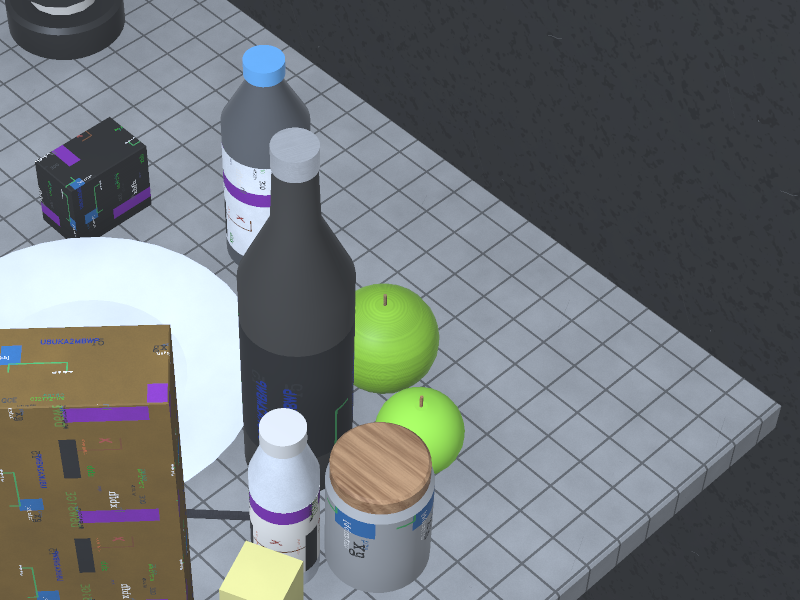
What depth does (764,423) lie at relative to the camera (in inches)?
56.79

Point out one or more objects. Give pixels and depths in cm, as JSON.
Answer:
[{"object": "box", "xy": [94, 181], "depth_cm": 148.9}]

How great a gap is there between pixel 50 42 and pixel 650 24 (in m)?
0.50

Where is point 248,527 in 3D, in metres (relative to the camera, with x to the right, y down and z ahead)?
(-0.104, 0.156, 1.360)

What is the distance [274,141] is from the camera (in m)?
1.18

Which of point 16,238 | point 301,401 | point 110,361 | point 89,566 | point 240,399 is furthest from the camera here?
point 16,238

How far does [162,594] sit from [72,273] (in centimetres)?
36.3

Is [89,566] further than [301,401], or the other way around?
[301,401]

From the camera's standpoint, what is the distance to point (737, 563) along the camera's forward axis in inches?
73.05

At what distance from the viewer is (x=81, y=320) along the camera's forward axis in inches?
57.99

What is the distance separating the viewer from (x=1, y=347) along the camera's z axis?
1092 mm

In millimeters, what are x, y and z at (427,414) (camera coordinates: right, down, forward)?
(19, 78, 1357)

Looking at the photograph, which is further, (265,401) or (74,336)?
(265,401)

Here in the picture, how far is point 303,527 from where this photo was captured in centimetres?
128.0

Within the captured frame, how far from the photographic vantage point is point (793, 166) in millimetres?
1509

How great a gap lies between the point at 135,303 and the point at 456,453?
0.925 ft

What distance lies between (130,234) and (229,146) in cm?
15.1

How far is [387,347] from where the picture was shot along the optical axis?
1389 millimetres
